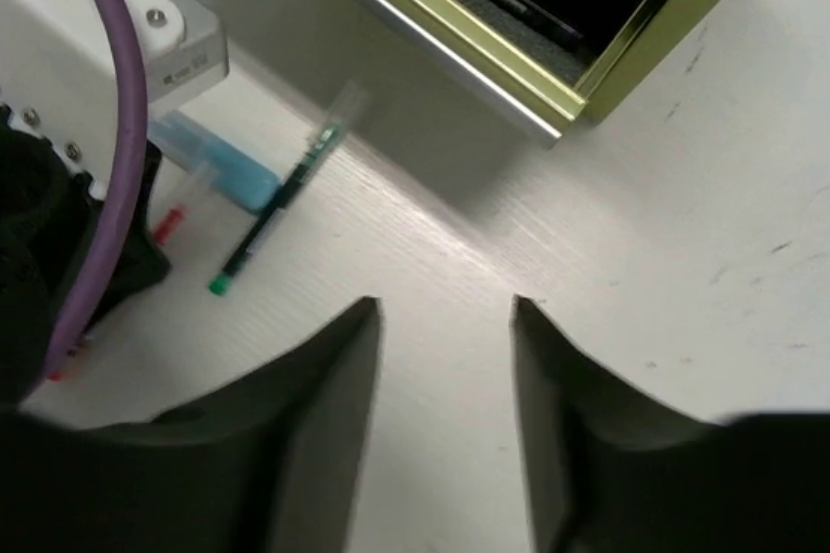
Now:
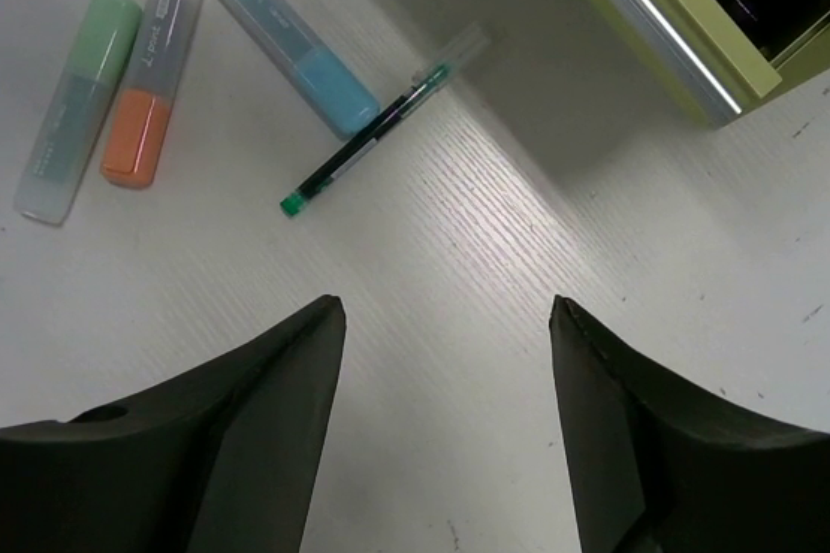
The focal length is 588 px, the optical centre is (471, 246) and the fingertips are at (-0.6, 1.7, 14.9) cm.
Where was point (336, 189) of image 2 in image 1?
[255, 261]
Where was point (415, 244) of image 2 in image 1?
[340, 293]
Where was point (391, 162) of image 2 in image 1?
[300, 224]
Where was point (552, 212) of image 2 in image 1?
[460, 237]
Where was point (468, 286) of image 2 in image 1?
[400, 319]
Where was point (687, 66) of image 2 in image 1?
[507, 106]
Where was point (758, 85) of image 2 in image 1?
[569, 110]
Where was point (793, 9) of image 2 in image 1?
[609, 20]
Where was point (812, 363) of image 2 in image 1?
[728, 321]
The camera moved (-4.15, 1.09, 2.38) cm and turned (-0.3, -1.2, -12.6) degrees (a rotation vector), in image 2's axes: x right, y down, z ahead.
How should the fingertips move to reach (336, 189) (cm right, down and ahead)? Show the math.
Same point in image 1: (255, 261)
Lens distortion: small
Corrected for the turn = (255, 261) rotated by (0.3, 1.2, 12.6) degrees = (271, 212)
Shift in x = 271 - 336 = -65 px
Pixels from centre = 271 - 471 = -200 px
Depth = (focal length × move right - pixels from centre × move ahead) / shift = (588 × (-4.15) - (-200) × 2.38) / (-65) = (-2440.2 - (-476)) / (-65) = -1964.2 / (-65) = 30.2 cm
Right of the camera = (x - centre x) × depth / focal length = (336 - 471) × 30.2 / 588 = -6.9 cm
Down from the camera = (y - centre y) × depth / focal length = (189 - 246) × 30.2 / 588 = -2.9 cm
Offset = (right, down, depth) - fingertips = (-6.9, -2.9, 30.2) - (-0.6, 1.7, 14.9) = (-6.3, -4.6, 15.3) cm
Would the fingertips close on that exact spot? no
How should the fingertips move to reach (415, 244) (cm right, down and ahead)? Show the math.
Same point in image 1: (340, 293)
Lens distortion: small
Corrected for the turn = (340, 293) rotated by (0.3, 1.2, 12.6) degrees = (346, 262)
Shift in x = 346 - 415 = -69 px
Pixels from centre = 346 - 471 = -125 px
Depth = (focal length × move right - pixels from centre × move ahead) / shift = (588 × (-4.15) - (-125) × 2.38) / (-69) = (-2440.2 - (-297.5)) / (-69) = -2142.7 / (-69) = 31.1 cm
Right of the camera = (x - centre x) × depth / focal length = (415 - 471) × 31.1 / 588 = -3.0 cm
Down from the camera = (y - centre y) × depth / focal length = (244 - 246) × 31.1 / 588 = -0.1 cm
Offset = (right, down, depth) - fingertips = (-3.0, -0.1, 31.1) - (-0.6, 1.7, 14.9) = (-2.4, -1.8, 16.2) cm
Would the fingertips close on that exact spot? no
